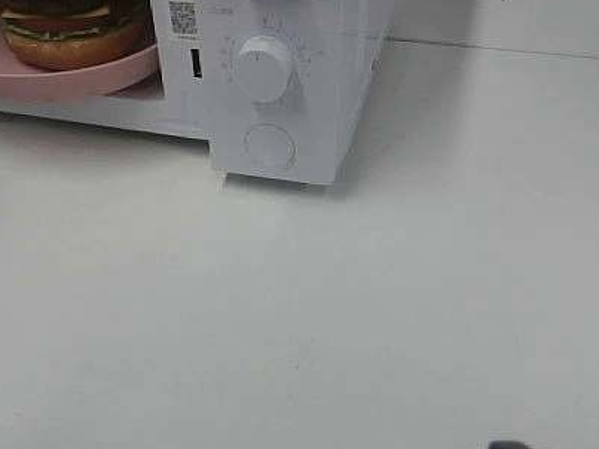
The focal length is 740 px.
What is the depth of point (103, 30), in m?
0.527
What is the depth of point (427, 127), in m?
0.603
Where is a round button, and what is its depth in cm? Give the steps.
Location: (269, 144)
Endpoints: (245, 145), (293, 145)
Apparent span = 293 − 245 = 48 px
Actual span ≈ 3.4 cm
Distance = focal length × actual span ÷ apparent span = 740 × 3.4 ÷ 48 = 52.4 cm
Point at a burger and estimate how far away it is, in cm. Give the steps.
Location: (64, 23)
Endpoints: (2, 23), (144, 23)
Apparent span = 144 − 2 = 142 px
Actual span ≈ 10.2 cm
Distance = focal length × actual span ÷ apparent span = 740 × 10.2 ÷ 142 = 53.2 cm
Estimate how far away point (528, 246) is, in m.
0.507
